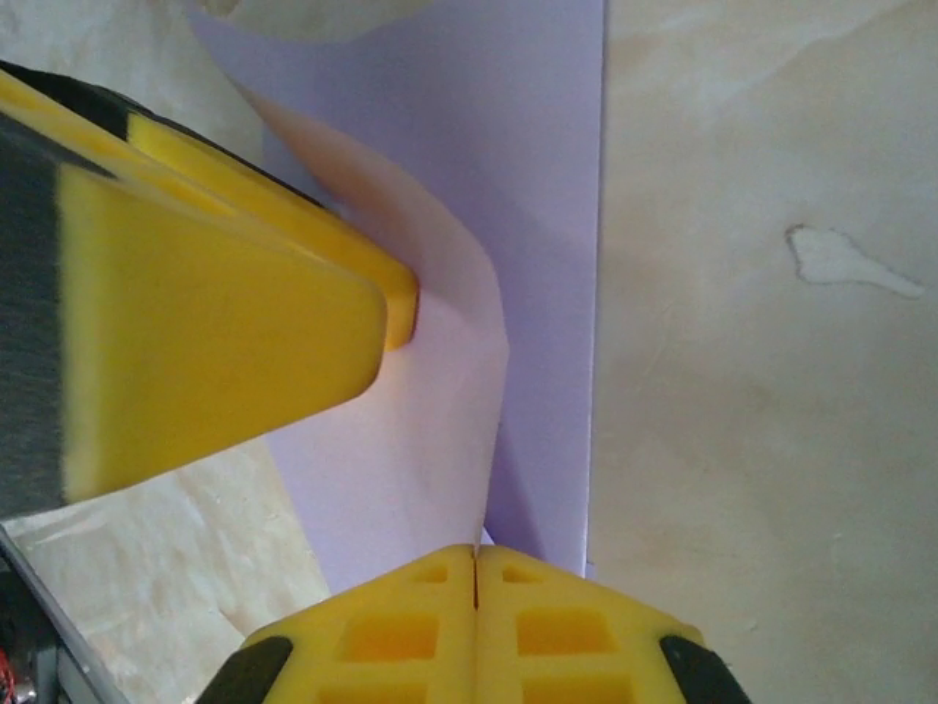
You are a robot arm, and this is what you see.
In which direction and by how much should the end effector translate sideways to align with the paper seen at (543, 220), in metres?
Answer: right by 0.012m
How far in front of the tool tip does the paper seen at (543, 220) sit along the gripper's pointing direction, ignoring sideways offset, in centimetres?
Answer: around 3.2cm
